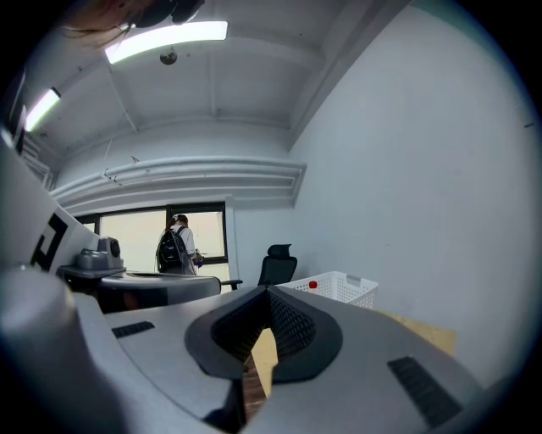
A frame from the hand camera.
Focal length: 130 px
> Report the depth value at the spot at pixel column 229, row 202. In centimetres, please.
~171.4 cm
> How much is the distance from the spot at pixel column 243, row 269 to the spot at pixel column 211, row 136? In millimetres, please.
~2066 mm
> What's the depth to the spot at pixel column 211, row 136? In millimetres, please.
~1681 mm
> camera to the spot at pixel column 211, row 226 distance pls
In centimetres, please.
~186.6 cm
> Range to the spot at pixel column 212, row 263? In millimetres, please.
~1774 mm
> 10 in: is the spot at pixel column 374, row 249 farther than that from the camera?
Yep
